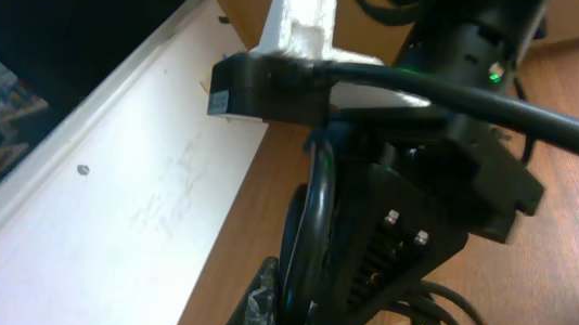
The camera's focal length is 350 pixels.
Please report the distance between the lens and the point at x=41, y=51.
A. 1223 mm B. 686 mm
A.
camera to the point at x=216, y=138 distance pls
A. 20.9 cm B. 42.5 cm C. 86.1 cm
C.
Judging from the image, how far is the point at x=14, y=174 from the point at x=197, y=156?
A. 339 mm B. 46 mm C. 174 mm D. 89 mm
A.
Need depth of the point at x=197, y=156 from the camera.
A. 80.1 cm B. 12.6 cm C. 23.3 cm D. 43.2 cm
A.
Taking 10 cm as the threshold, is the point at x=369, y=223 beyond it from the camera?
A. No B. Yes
B.
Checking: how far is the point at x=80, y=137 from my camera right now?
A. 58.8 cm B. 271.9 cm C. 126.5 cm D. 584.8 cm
A.
